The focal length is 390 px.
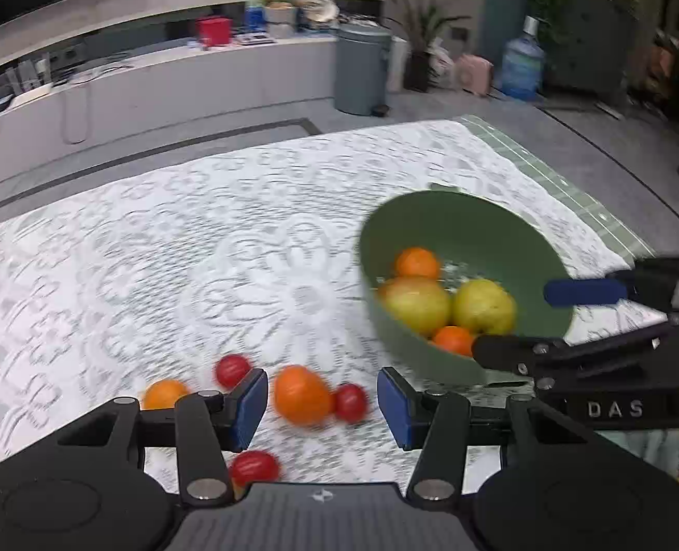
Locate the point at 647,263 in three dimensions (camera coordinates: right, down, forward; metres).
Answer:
(0.176, -0.008, 0.169)

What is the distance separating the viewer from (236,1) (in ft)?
4.809

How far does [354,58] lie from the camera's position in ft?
4.894

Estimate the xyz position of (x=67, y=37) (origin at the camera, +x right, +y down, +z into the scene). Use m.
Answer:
(-1.209, -1.095, 1.167)

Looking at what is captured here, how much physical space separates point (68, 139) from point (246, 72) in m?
0.849

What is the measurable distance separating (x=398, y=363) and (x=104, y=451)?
291 mm

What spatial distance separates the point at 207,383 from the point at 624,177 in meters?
2.254

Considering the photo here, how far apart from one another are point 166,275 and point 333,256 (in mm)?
182

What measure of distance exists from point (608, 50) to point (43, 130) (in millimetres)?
3867

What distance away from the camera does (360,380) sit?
317mm

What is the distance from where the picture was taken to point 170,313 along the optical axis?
0.349 m

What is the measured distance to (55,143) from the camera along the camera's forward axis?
4.174 ft

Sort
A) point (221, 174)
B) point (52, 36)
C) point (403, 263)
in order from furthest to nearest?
point (52, 36) > point (221, 174) > point (403, 263)

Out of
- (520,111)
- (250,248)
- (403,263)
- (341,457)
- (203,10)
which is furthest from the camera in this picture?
(520,111)

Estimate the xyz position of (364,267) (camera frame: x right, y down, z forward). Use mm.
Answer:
(21, -7, 324)

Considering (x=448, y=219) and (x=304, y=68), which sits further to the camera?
(x=304, y=68)

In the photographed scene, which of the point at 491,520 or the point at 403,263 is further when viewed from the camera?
the point at 403,263

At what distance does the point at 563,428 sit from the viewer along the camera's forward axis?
76mm

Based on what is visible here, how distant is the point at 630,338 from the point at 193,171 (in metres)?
0.547

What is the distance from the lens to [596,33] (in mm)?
2058

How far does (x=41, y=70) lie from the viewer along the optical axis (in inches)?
45.61

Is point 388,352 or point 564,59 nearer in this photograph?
point 388,352

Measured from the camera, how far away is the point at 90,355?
0.996ft
